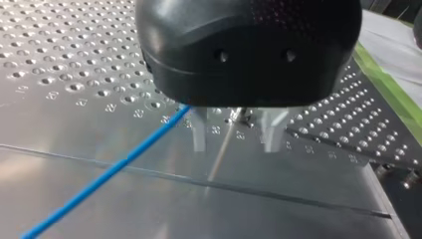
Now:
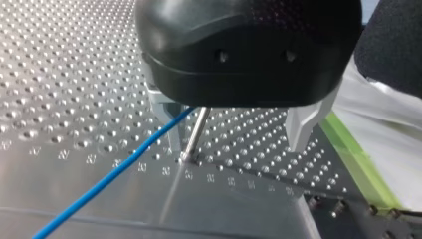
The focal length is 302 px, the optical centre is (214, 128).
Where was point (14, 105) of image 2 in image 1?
[60, 58]
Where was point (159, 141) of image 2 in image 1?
hidden
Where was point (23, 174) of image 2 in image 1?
[69, 123]
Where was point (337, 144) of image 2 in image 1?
[403, 115]
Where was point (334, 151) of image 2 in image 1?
[400, 122]
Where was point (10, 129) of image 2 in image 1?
[56, 81]
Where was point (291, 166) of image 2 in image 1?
[353, 134]
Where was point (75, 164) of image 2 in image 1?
[121, 117]
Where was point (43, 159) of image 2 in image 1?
[89, 110]
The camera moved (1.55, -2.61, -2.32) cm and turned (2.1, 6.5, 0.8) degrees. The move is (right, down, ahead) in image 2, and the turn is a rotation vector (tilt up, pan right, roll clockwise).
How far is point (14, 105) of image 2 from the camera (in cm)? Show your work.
In image 1: (60, 58)
Lens distortion: small
Without the rotation = (60, 58) rotated by (-2.1, -6.5, -0.8) degrees = (14, 68)
Shift in y = 68 - 105 = -37 px
Pixels from centre = 68 - 128 = -60 px
Depth = (focal length * move down - pixels from centre * move ahead) / shift = (302 * (-2.61) - (-60) * (-2.32)) / (-37) = (-788.22 - 139.2) / (-37) = -927.42 / (-37) = 25.1 cm
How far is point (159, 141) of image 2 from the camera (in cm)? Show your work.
In image 1: hidden, so can't triangulate
Depth by eye ≈ 28.3 cm
